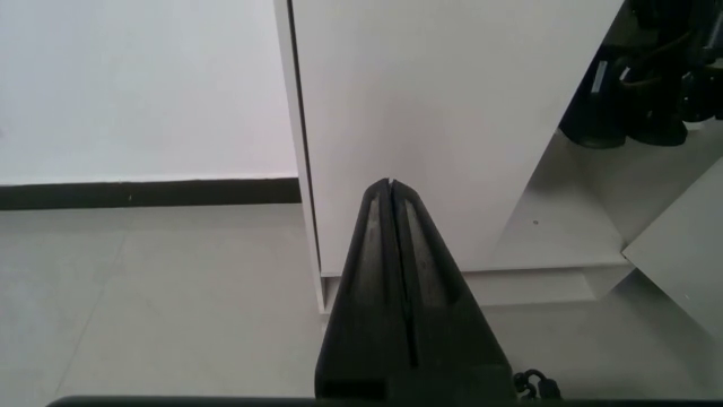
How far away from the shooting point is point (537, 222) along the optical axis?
0.54 m

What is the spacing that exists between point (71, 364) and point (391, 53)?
1.980 feet

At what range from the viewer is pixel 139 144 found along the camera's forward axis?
57.1cm

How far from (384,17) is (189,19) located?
0.33 meters

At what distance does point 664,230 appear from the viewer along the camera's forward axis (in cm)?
44.7

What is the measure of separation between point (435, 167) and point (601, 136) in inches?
7.01

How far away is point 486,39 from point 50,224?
2.513 feet

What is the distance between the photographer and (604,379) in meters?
0.54

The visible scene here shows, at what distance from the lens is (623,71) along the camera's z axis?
0.34 metres

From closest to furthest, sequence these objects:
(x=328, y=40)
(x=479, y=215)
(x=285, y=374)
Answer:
(x=328, y=40) < (x=479, y=215) < (x=285, y=374)

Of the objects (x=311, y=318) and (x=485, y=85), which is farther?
(x=311, y=318)

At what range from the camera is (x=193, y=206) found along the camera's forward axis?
26.39 inches

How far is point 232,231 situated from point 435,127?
46.0 cm

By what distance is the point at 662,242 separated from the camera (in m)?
0.45

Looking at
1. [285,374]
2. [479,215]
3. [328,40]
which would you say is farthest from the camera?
[285,374]

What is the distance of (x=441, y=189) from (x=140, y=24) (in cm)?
42.1

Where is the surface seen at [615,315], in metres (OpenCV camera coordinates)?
(0.424, 0.180, 0.595)

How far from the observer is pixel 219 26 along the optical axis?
1.498ft

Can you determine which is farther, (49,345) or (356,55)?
(49,345)

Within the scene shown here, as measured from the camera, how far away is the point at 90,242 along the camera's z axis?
0.63 meters

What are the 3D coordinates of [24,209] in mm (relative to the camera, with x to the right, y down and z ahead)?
(-594, 5, 641)

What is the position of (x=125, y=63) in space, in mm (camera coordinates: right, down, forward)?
(-312, -192, 484)

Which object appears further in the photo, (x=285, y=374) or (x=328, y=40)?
(x=285, y=374)
